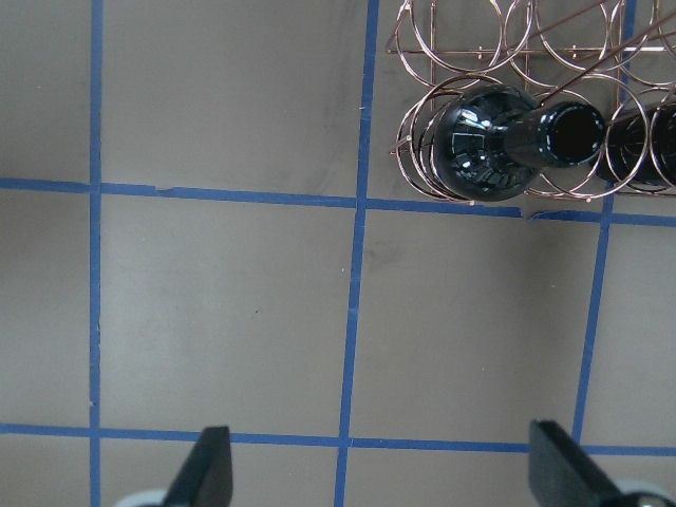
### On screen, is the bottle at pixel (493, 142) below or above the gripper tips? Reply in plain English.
The bottle at pixel (493, 142) appears above the gripper tips in the 2D image.

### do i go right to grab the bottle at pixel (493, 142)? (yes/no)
yes

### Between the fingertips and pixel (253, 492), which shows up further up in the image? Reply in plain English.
The fingertips are further up in the image.

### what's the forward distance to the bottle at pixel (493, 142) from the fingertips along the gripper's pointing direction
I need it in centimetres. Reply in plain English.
Ignoring sideways offset, the bottle at pixel (493, 142) is ahead of the fingertips along the gripper's pointing direction by 12.3 centimetres.

